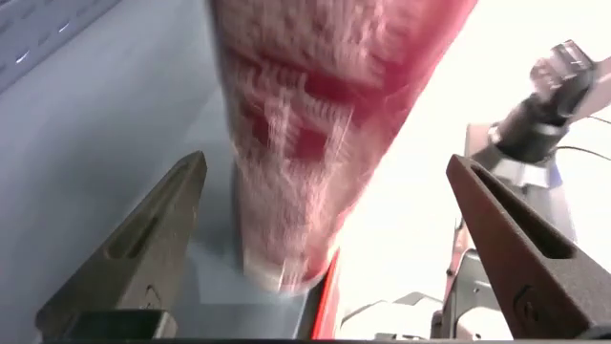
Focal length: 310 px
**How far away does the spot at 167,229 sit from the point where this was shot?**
about 8.9 centimeters

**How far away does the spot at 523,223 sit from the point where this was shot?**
about 9.3 centimeters

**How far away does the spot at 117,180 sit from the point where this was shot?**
about 22.4 centimeters

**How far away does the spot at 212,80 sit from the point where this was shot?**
about 29.3 centimeters

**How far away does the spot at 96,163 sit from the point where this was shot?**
about 22.8 centimeters

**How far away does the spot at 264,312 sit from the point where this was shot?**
about 18.8 centimeters

